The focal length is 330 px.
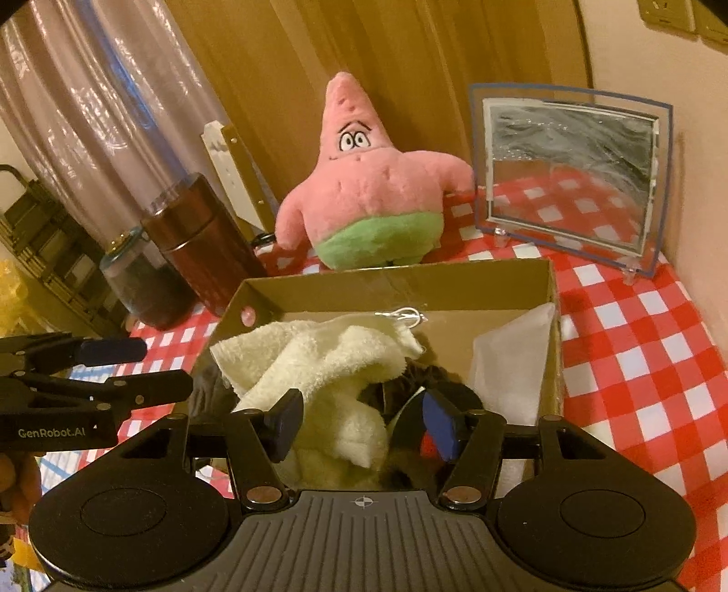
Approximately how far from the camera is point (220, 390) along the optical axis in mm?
270

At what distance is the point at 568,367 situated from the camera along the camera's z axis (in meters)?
0.250

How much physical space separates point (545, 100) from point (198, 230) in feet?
1.388

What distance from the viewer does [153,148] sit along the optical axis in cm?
118.5

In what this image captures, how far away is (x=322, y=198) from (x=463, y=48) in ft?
0.875

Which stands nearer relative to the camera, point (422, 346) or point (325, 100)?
point (422, 346)

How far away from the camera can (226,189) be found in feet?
3.802

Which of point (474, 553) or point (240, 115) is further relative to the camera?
point (240, 115)

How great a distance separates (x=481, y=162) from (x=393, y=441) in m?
0.302

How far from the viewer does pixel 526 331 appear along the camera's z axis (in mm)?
222

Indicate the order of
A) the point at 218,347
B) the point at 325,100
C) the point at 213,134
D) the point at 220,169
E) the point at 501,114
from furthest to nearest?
the point at 220,169 → the point at 213,134 → the point at 325,100 → the point at 501,114 → the point at 218,347

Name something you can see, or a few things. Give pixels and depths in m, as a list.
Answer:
- brown canister (205,246): 0.402 m
- cream towel (328,360): 0.224 m
- white cloth (510,360): 0.221 m
- pink plush starfish (369,191): 0.324 m
- shallow cardboard box (401,283): 0.324 m

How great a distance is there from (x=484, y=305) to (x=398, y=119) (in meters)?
0.273

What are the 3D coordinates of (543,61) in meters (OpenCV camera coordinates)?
(0.232, -0.328, 0.301)

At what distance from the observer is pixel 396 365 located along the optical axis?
0.831 feet

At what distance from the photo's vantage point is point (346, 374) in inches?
8.84

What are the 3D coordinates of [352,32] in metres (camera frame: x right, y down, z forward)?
(-0.014, -0.345, 0.307)

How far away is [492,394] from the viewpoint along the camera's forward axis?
0.716 feet
